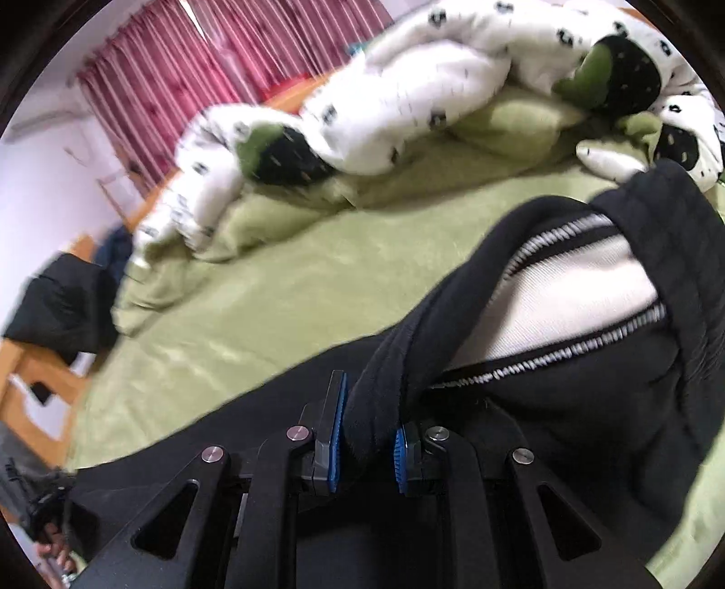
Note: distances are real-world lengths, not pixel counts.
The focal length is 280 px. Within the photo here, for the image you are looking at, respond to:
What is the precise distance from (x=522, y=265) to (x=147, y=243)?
641 millimetres

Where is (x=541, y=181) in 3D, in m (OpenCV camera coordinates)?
(0.234, -0.171, 0.295)

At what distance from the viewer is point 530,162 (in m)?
0.31

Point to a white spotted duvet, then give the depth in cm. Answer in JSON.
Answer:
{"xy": [408, 90], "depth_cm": 24.3}

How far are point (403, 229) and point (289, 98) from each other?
557 millimetres

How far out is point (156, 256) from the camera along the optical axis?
0.48m

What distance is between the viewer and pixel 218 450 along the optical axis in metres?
0.06

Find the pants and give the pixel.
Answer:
[567,417]

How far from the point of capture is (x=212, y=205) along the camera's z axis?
43.1cm

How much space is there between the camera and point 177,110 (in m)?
1.31

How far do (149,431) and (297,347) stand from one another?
280 millimetres

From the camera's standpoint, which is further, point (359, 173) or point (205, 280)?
point (205, 280)

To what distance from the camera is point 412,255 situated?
0.29 metres

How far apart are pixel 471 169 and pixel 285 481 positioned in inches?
15.91

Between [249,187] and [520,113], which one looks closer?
[520,113]

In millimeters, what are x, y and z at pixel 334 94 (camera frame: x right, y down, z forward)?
(-47, -300, 305)

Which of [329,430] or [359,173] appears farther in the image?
[359,173]

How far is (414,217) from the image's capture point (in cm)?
34.8

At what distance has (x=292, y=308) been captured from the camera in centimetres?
31.7
